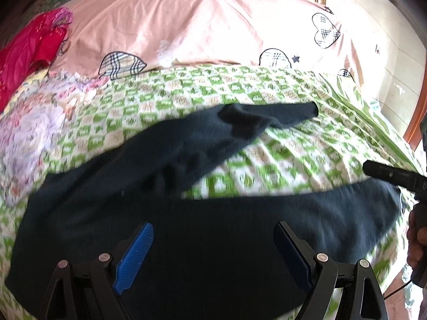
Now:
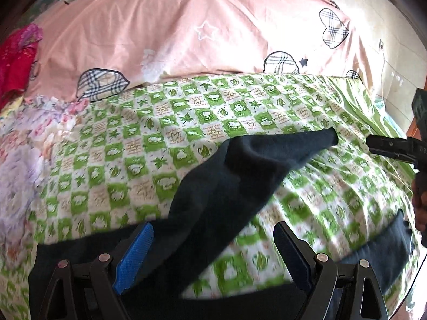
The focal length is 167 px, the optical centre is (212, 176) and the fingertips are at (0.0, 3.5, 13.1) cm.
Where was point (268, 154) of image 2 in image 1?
[256, 113]
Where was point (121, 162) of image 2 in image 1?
[137, 115]
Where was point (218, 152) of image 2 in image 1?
[214, 108]
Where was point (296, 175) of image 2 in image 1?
[279, 131]
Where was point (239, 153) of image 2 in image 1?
[231, 111]
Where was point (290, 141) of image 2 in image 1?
[275, 107]
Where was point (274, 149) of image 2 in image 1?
[261, 111]
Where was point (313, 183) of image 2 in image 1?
[294, 138]
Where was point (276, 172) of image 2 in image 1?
[260, 121]
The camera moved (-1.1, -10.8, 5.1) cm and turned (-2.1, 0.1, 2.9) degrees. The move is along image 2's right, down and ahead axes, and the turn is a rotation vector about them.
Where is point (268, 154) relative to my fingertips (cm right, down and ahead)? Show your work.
Match in image 1: (256, 113)
Lens distortion: too large to triangulate
Depth ≈ 25.2 cm
Right of the camera ≈ 8.9 cm
Down from the camera ≈ -3.6 cm
From the fingertips = (right, down, depth) - fingertips = (8.9, -3.6, 25.2) - (0.0, 3.5, 13.1) = (8.9, -7.1, 12.1) cm
Between the fingers? no
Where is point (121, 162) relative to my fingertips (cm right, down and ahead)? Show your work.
Match in image 1: (137, 115)
Lens distortion: too large to triangulate
Depth ≈ 25.7 cm
Right of the camera ≈ -15.7 cm
Down from the camera ≈ -2.4 cm
From the fingertips = (right, down, depth) - fingertips = (-15.7, -2.4, 25.7) - (0.0, 3.5, 13.1) = (-15.7, -5.9, 12.6) cm
Between the fingers? no
